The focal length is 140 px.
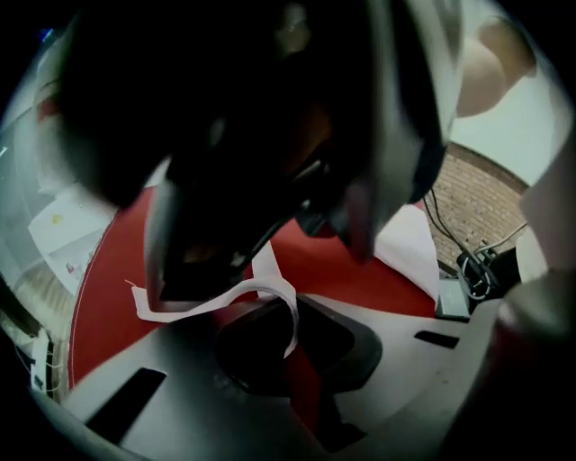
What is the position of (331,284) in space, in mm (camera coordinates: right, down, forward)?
(47, 66, 150)

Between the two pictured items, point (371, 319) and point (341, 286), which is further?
point (341, 286)

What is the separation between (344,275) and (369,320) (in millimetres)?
117

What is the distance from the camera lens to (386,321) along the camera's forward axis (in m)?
0.04

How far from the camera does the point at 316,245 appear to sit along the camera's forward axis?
0.637ft

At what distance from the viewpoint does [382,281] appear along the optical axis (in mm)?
150

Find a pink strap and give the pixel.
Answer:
[193, 309]

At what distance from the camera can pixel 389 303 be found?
0.422ft

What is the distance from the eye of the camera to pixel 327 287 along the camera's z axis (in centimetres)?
14.6

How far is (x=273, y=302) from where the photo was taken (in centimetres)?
7.0

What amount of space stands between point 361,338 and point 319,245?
0.16 metres

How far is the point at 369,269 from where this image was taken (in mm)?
164

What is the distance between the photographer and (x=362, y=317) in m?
0.05

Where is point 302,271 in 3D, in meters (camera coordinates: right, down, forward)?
(0.014, 0.053, 0.161)

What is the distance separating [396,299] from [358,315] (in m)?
0.13
